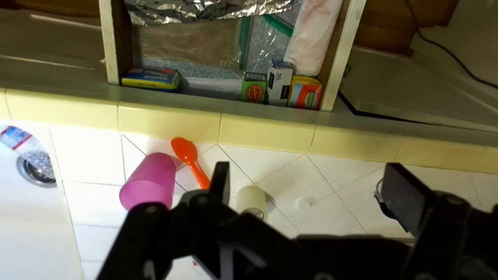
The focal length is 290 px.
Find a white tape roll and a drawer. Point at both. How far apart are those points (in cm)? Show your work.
White tape roll: pixel (251, 200), depth ≈ 48.8 cm
Drawer: pixel (109, 42), depth ≈ 49.5 cm
Offset in the image plane ≈ 36.6 cm
Depth offset = 49.5 - 48.8 = 0.7 cm
Total distance = sqrt(offset in the image plane^2 + depth offset^2) = sqrt(36.6^2 + 0.7^2) = 36.6 cm
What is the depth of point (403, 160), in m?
0.50
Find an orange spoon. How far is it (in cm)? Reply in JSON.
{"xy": [191, 160], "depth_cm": 47.1}
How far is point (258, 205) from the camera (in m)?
0.48
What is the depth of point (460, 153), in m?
0.50
